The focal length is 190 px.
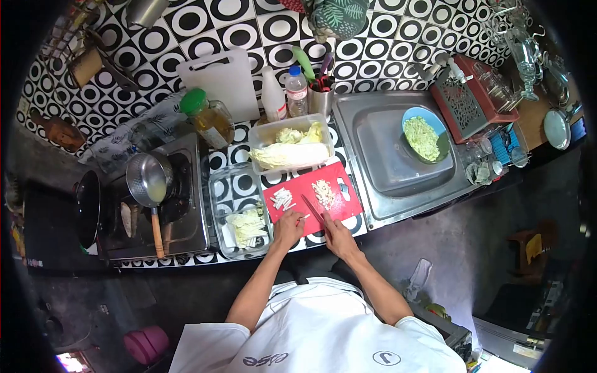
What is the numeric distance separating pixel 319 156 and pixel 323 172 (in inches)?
2.69

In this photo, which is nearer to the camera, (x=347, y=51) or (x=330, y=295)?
(x=330, y=295)

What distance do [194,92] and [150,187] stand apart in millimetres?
336

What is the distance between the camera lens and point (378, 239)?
1326mm

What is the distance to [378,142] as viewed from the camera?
611 millimetres

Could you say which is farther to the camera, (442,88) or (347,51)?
(442,88)

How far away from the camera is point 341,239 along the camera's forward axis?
47.8 centimetres

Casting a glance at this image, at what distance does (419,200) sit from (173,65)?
0.873 meters

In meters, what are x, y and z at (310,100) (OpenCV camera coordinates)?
(0.036, -0.281, 0.578)

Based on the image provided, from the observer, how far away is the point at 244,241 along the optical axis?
1.828 feet

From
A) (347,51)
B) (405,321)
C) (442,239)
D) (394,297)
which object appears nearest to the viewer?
(405,321)

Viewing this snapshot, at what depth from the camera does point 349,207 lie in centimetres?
59.4

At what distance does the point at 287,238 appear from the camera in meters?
0.498

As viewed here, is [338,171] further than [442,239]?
No

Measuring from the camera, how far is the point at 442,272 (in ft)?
4.026

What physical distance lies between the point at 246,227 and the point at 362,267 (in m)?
0.353

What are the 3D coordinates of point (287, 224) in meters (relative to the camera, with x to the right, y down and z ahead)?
(-0.031, 0.101, 0.507)

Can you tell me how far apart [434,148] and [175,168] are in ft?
2.891

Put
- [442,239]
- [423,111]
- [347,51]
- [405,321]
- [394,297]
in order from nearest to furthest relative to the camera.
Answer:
[405,321], [394,297], [347,51], [423,111], [442,239]

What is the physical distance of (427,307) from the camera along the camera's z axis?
1.074 meters

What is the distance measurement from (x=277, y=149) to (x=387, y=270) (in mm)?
1350

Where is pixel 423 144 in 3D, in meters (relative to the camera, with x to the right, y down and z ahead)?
(0.428, -0.150, 0.550)

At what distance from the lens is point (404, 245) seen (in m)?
1.312
